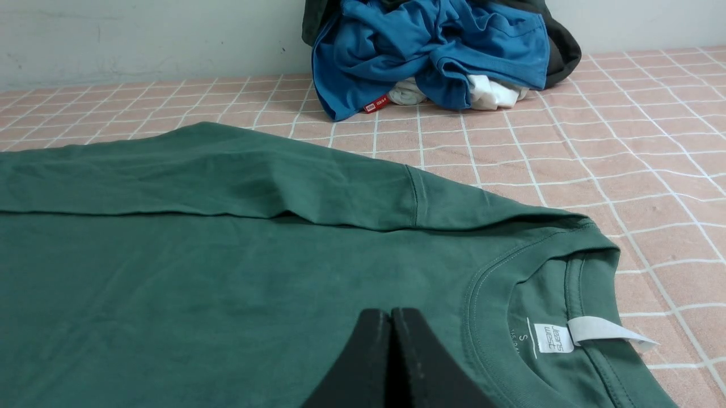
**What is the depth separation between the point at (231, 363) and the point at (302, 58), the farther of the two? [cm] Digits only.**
44.2

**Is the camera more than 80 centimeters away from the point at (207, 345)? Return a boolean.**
false

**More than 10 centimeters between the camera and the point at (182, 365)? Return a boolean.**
true

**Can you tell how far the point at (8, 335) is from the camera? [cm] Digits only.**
34.0

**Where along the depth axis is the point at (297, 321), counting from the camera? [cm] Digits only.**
33.2

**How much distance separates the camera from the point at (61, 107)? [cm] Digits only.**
70.8

